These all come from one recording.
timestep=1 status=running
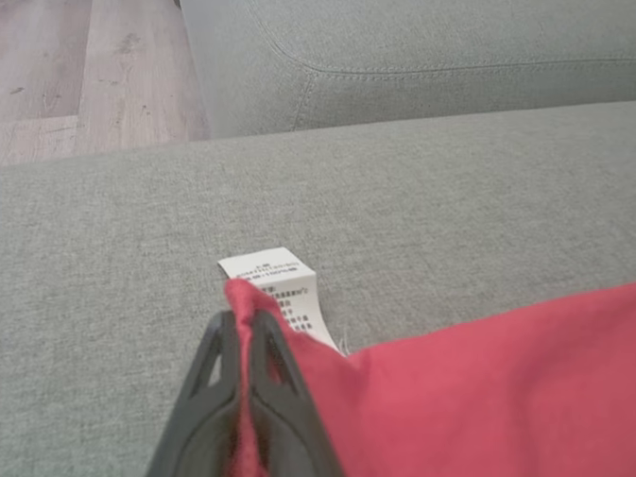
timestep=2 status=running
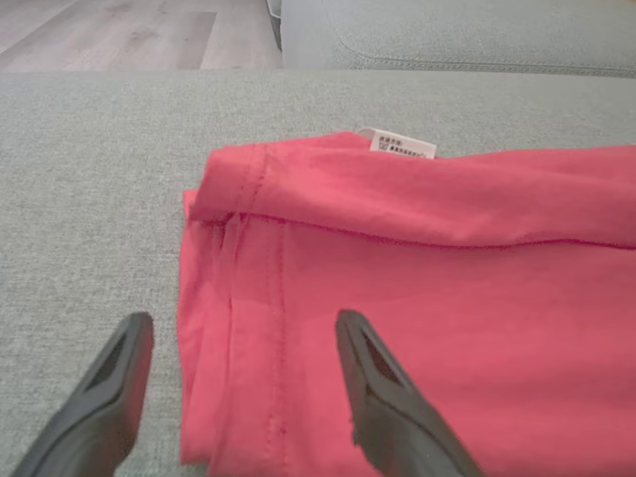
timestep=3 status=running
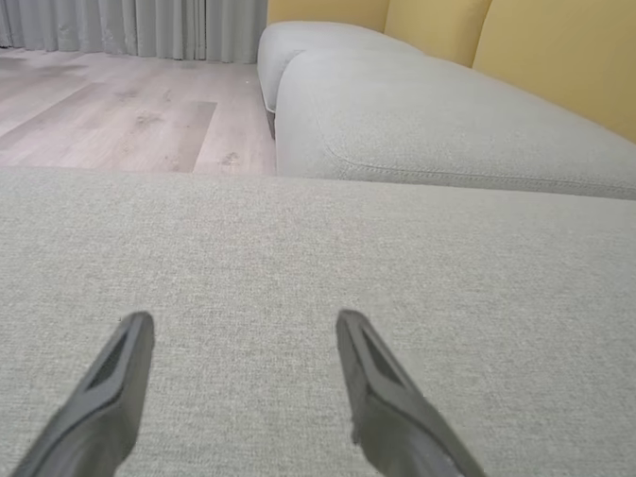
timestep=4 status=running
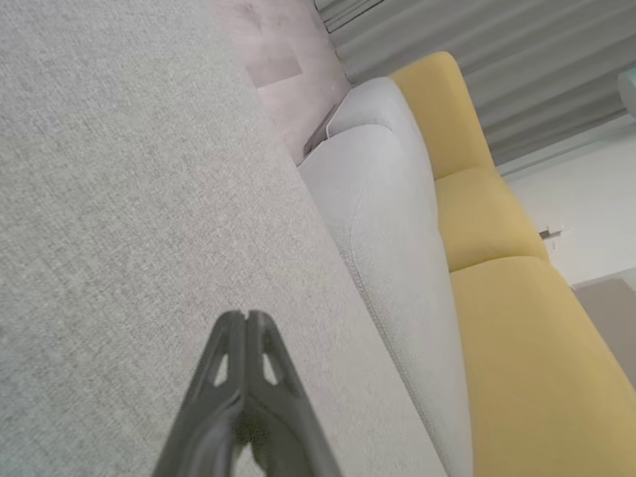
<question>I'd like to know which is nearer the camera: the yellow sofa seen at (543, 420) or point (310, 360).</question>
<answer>Point (310, 360)</answer>
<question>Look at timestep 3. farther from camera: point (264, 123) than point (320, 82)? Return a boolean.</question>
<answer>True</answer>
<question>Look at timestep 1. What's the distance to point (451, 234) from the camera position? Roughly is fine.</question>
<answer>189 mm</answer>
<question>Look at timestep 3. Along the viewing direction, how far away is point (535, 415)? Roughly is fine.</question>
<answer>198 mm</answer>
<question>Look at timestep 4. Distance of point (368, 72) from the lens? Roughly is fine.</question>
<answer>3529 mm</answer>
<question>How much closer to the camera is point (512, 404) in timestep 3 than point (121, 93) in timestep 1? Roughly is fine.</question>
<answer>837 mm</answer>
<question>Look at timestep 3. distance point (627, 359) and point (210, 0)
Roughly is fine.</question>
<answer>3621 mm</answer>
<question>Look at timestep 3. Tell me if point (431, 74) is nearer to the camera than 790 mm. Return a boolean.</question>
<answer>False</answer>
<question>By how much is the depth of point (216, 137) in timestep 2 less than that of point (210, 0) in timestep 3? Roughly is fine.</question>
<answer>3050 mm</answer>
